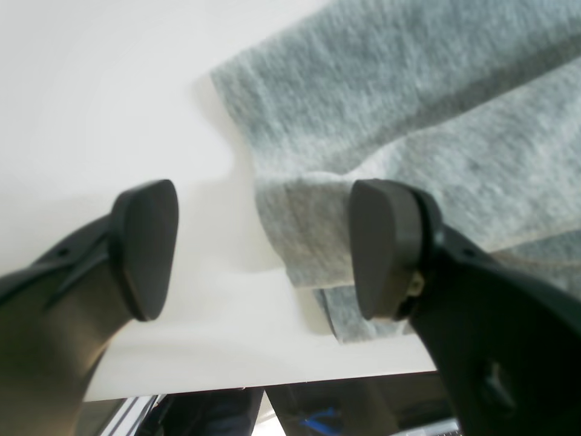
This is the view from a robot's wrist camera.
[request] Which is closer to the camera if you compare the spot at x=95, y=282 and the spot at x=557, y=77?
[1] the spot at x=95, y=282
[2] the spot at x=557, y=77
[reply] [1] the spot at x=95, y=282
[request] Camera-to-spot at x=108, y=93 range?
[1] 18.9 cm
[2] 27.0 cm
[3] 13.2 cm
[reply] [1] 18.9 cm
[request] I want to know how far the spot at x=36, y=240 is from the camera.
[1] 25.2 cm
[2] 41.3 cm
[reply] [1] 25.2 cm
[request] between the spot at x=69, y=354 and the spot at x=75, y=39 which is further from camera
[1] the spot at x=75, y=39
[2] the spot at x=69, y=354
[reply] [1] the spot at x=75, y=39
